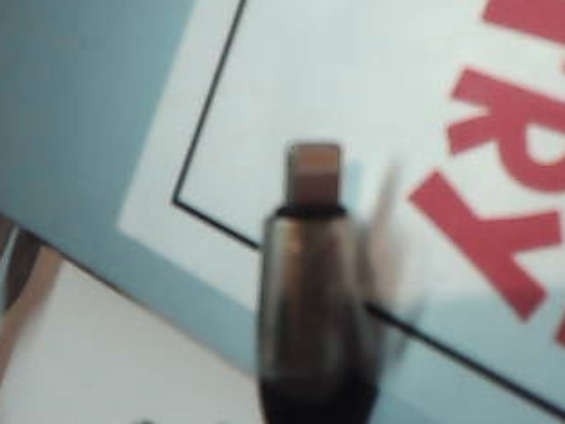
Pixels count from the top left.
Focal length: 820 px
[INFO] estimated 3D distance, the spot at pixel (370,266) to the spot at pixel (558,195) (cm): 2.3
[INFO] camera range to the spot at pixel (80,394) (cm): 15.0
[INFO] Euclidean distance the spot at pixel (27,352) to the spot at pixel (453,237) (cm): 10.2
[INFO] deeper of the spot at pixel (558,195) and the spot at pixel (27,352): spot at pixel (27,352)
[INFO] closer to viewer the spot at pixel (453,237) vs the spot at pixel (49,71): spot at pixel (453,237)
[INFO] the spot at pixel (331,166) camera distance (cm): 8.6
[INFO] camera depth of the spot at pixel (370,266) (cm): 9.1
